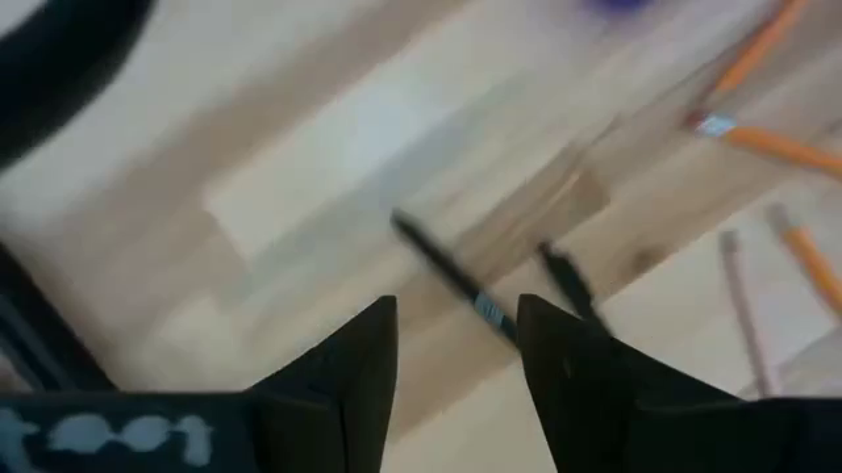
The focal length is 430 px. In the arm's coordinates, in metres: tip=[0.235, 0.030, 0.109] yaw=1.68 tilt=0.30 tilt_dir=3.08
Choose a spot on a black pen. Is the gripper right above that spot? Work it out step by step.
Black pen: at (454, 279)
Spot straight below the gripper: (432, 264)
Error right in the image ≈ 0.012 m
Error up in the image ≈ -0.008 m
Image right, in the arm's axes = (cos(yaw), sin(yaw)) = (cos(1.68), sin(1.68)) = (-0.109, 0.994)
Image up, in the arm's axes = (-sin(yaw), cos(yaw)) = (-0.994, -0.109)
Move = error right × image right + error up × image up = 0.012 × (-0.109, 0.994) + (-0.008) × (-0.994, -0.109) = (0.007, 0.013) m
Target = tip + move = (0.235, 0.030) + (0.007, 0.013) = (0.242, 0.043) m
Length of the move = √(0.007² + 0.013²) = 0.015 m
Lined up (within 0.02 m)? 0.015 < 0.02, so yes
